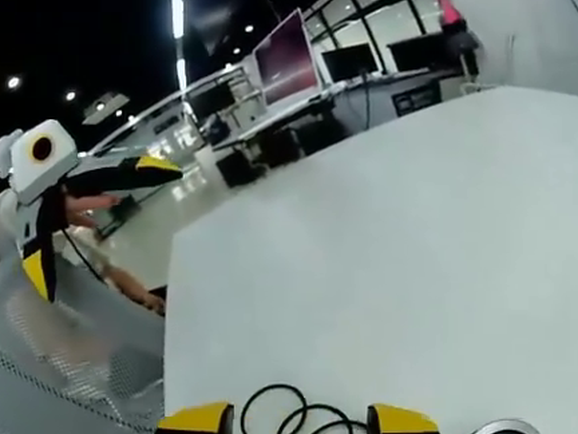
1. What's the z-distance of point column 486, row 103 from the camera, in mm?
562
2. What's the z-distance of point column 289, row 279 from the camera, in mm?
247
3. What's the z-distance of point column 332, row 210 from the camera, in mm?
332
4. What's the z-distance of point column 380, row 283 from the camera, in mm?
196
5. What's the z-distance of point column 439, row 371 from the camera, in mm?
118
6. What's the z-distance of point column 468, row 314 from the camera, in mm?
140
